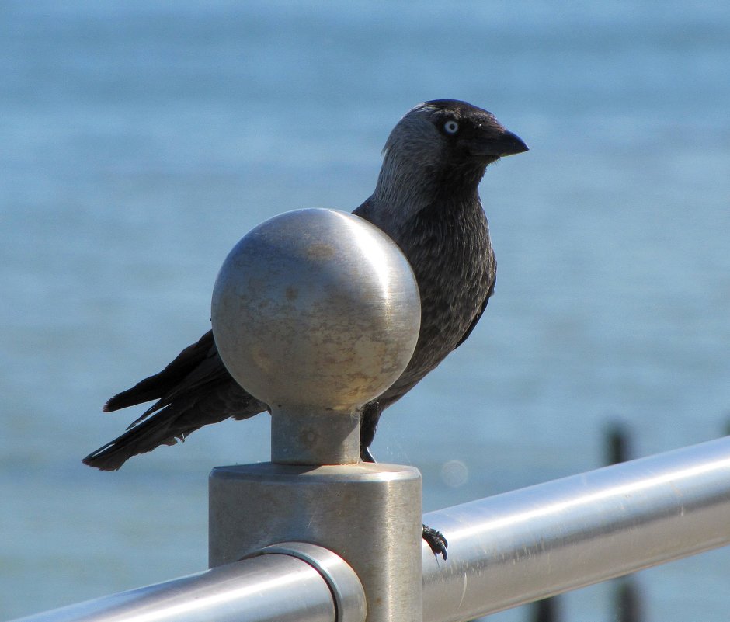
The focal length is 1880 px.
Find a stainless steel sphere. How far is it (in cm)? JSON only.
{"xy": [316, 311], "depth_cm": 107.9}
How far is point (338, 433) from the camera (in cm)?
111.1
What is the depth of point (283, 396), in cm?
110.1
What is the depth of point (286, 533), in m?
1.09
